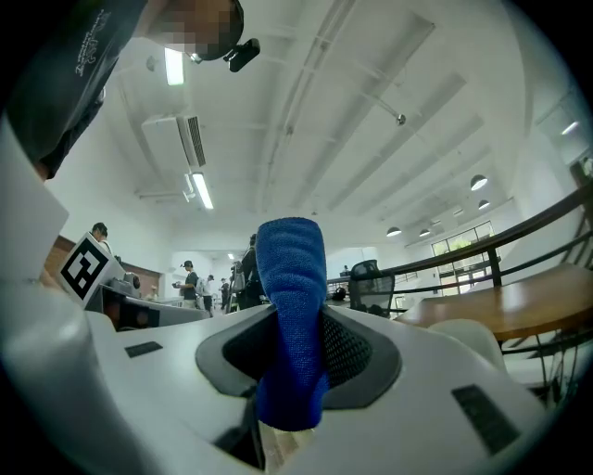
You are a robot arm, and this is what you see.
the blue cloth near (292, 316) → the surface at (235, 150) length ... 3.06 meters
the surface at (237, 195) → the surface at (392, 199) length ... 5.13 meters
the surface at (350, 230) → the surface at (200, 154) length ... 5.29 meters
